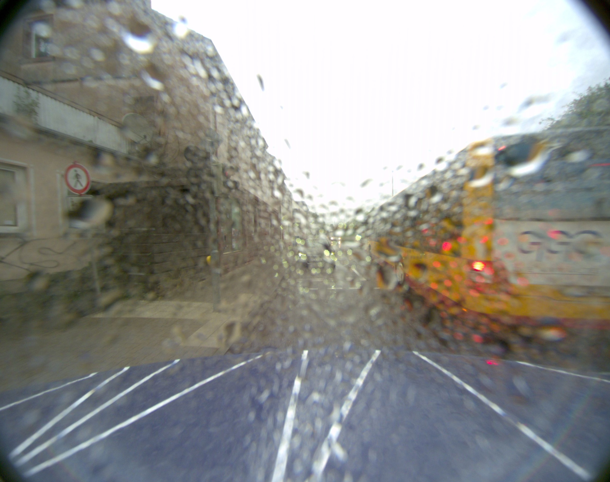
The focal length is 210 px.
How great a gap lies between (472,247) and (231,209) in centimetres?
875

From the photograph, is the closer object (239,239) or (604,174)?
(604,174)

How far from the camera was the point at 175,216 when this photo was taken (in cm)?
744

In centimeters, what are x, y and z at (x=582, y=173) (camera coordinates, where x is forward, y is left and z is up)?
(204, -264, 67)

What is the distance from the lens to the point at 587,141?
6.77 ft

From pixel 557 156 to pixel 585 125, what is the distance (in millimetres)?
350

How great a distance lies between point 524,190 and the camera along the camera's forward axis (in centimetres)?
214

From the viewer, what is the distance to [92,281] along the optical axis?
526 cm

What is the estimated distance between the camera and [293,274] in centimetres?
940

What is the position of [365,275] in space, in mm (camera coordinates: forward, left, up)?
(6797, -1875, -1023)

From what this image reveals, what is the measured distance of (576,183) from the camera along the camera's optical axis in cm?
205

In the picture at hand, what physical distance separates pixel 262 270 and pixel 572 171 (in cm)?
909

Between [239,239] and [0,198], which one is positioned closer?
[0,198]

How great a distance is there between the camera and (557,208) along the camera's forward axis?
2104 millimetres

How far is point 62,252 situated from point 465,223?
7.91m

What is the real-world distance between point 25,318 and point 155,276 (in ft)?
7.53

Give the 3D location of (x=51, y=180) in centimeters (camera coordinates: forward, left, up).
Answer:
(390, 463, 115)

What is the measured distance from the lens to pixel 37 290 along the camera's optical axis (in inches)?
174

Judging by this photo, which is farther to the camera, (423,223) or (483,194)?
(423,223)

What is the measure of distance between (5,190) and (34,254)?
1338mm

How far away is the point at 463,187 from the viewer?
112 inches

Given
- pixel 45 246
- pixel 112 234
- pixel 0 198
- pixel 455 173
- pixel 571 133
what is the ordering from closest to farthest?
pixel 571 133 → pixel 455 173 → pixel 0 198 → pixel 45 246 → pixel 112 234

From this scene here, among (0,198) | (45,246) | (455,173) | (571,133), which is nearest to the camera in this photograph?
(571,133)
